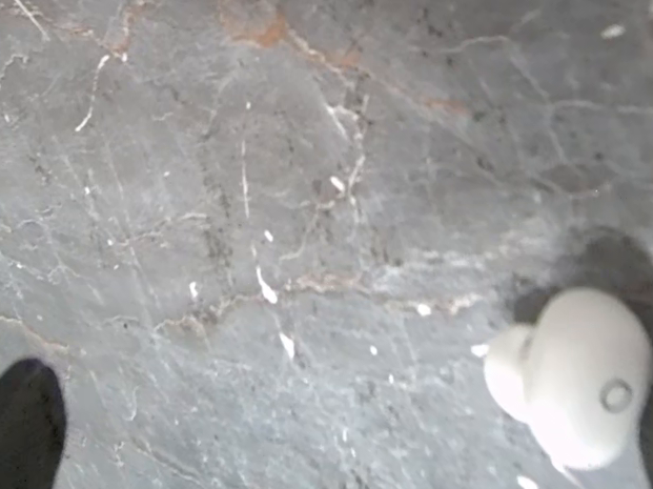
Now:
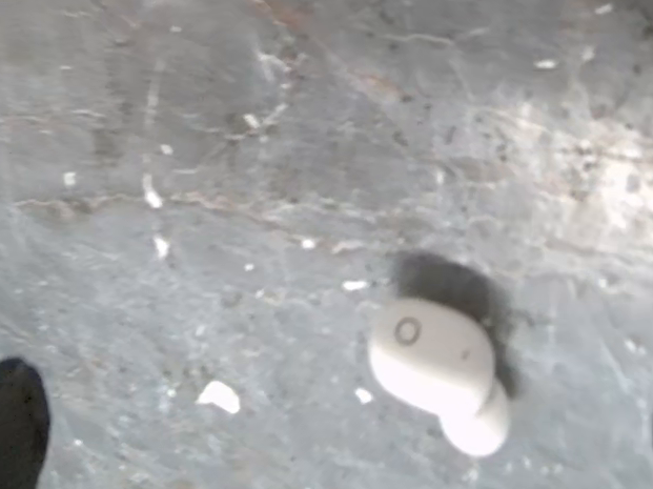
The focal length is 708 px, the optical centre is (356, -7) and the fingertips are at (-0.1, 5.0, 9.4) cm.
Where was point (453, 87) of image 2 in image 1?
[523, 89]
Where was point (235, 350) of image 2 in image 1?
[383, 452]
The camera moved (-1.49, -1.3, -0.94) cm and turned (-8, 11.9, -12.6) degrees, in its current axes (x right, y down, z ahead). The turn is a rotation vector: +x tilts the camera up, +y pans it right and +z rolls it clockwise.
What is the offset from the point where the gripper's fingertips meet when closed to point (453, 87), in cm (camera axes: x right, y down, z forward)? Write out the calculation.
In image 1: (523, 89)
Lens distortion: small
Corrected for the turn = (523, 89) rotated by (8, -11.9, 12.6) degrees = (360, 6)
Parallax in x = 360 - 453 = -93 px
Pixels from centre = 360 - 356 = 4 px
Depth = (focal length × move right - pixels from centre × move ahead) / parallax = (708 × (-1.49) - 4 × (-0.94)) / (-93) = (-1054.92 - (-3.76)) / (-93) = -1051.16 / (-93) = 11.3 cm
Right of the camera = (x - centre x) × depth / focal length = (453 - 356) × 11.3 / 708 = 1.5 cm
Down from the camera = (y - centre y) × depth / focal length = (87 - (-7)) × 11.3 / 708 = 1.5 cm
From the fingertips = (right, down, depth) - fingertips = (1.5, 1.5, 11.3) - (-0.1, 5.0, 9.4) = (1.6, -3.5, 1.9) cm
Would the fingertips close on that exact spot? no
